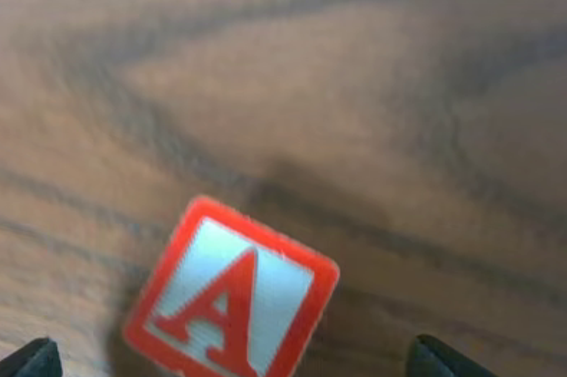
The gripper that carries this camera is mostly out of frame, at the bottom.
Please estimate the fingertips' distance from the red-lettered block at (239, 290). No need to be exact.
Around 1 inch.
